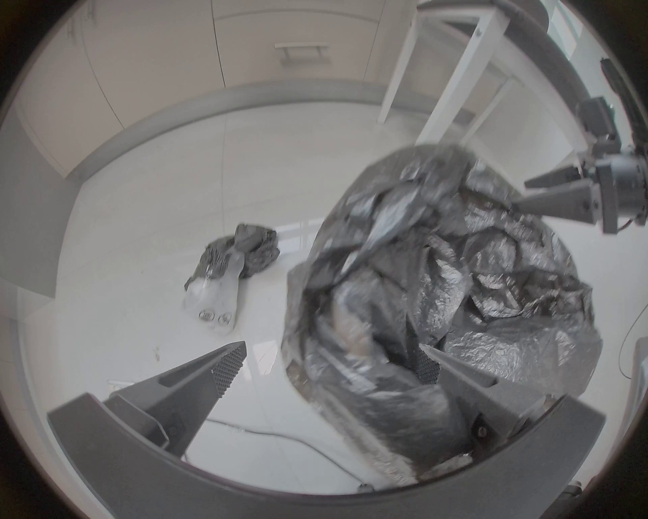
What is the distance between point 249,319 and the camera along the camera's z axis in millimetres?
276

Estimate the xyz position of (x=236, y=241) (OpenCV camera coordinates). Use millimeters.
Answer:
(-126, -27, 234)

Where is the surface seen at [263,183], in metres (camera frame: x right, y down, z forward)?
(-0.139, -0.174, 0.367)

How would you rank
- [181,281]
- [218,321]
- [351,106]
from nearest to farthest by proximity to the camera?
[218,321] → [181,281] → [351,106]

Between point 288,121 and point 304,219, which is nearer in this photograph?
point 304,219

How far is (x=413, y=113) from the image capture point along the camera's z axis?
60.8cm

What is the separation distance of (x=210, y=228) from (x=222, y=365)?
0.333 metres

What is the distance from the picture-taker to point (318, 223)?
353 mm

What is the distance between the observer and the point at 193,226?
1.033 feet

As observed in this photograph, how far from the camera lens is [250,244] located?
9.75 inches

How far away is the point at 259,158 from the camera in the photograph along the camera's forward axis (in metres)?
0.393

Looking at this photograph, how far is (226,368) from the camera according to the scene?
72mm

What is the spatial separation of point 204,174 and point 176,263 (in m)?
0.234

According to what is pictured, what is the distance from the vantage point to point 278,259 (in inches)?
12.47

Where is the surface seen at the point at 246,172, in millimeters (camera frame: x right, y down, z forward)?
(-187, -211, 373)

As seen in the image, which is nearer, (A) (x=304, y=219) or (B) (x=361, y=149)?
(A) (x=304, y=219)

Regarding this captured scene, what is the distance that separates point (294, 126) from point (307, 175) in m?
0.229

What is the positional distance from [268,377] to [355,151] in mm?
569

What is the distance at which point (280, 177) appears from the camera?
379 millimetres

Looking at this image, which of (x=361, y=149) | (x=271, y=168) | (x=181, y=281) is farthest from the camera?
(x=361, y=149)

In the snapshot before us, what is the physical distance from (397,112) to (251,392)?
1029 mm

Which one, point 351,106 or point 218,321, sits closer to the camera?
point 218,321

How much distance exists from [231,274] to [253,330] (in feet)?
0.339
